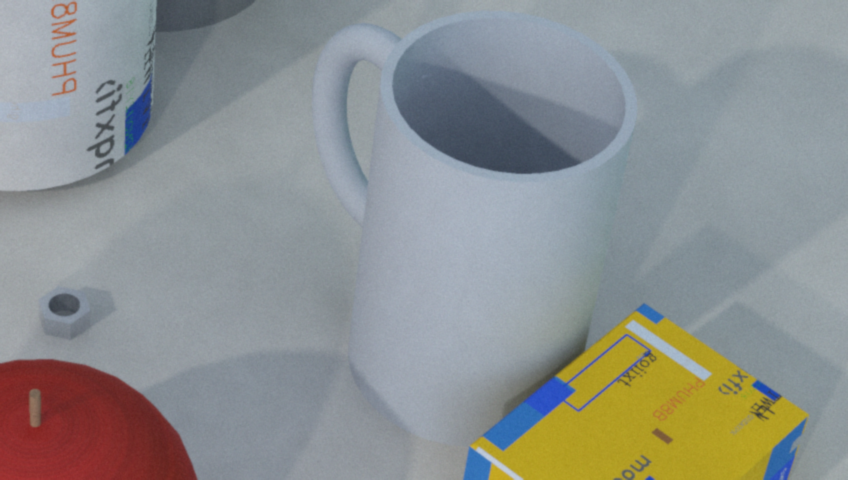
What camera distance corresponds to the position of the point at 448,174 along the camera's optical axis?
59.1cm

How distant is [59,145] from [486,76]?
5.15 inches

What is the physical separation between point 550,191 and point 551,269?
29 mm

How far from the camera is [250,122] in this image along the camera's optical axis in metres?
0.740

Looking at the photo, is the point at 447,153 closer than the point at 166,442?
No

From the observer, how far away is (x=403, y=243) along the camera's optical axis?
0.616 meters

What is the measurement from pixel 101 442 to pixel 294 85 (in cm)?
22.6

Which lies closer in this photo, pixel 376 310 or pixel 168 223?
pixel 376 310

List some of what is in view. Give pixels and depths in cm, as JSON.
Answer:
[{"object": "nut", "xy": [61, 303], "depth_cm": 67.4}]

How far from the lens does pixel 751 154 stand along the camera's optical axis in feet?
2.474

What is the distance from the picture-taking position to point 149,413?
57.0 cm

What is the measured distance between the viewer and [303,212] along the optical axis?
71.5 centimetres

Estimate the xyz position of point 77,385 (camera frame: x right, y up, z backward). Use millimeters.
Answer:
(-81, -34, -564)

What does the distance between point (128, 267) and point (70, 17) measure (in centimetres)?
7.6

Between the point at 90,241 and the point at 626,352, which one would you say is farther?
the point at 90,241

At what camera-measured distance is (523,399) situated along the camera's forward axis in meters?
0.647

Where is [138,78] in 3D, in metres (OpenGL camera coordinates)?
(-0.083, 0.047, -0.702)

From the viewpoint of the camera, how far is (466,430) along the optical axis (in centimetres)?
65.2
